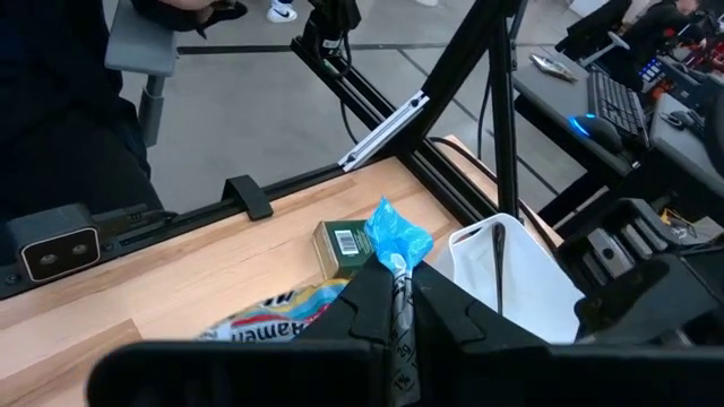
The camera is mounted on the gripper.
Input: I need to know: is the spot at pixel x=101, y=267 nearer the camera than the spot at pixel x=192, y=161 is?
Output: yes
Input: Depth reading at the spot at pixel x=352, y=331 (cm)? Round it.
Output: approx. 6 cm
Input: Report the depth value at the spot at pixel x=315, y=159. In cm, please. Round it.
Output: approx. 179 cm
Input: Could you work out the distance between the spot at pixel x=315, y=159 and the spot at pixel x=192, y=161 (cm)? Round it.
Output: approx. 55 cm
